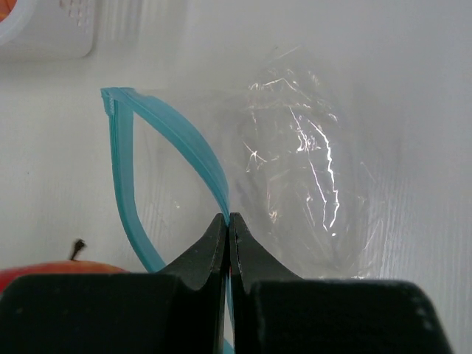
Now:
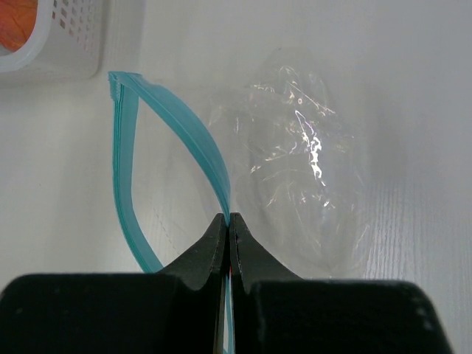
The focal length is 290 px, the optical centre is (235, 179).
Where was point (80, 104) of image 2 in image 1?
[72, 86]
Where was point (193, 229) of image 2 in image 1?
[196, 227]
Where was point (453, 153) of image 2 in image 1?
out of view
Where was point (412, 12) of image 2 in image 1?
out of view
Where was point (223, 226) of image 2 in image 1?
on the gripper
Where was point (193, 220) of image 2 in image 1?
[196, 217]
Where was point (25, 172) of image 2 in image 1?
[12, 158]
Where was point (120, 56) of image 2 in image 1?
[118, 34]
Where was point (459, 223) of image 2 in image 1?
out of view
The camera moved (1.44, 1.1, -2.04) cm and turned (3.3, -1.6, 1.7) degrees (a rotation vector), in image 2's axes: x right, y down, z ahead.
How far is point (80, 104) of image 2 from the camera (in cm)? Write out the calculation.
Match in image 1: (72, 86)
Lens distortion: small
Without the rotation = (72, 86) rotated by (-3.3, 1.6, -1.7) degrees = (83, 110)
Parallax in y = 110 - 104 = 6 px, too small to triangulate
Estimated depth ≈ 33.6 cm
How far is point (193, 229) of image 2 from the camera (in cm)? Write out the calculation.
Match in image 1: (196, 227)
Lens distortion: small
Without the rotation = (196, 227) rotated by (-3.3, 1.6, -1.7) degrees = (206, 245)
Parallax in y = 245 - 229 = 16 px
Pixels from centre = 245 - 179 = 66 px
Depth = (focal length × move down - pixels from centre × move ahead) / parallax = (290 × 1.1 - 66 × (-2.04)) / 16 = (319 - (-134.64)) / 16 = 453.64 / 16 = 28.4 cm
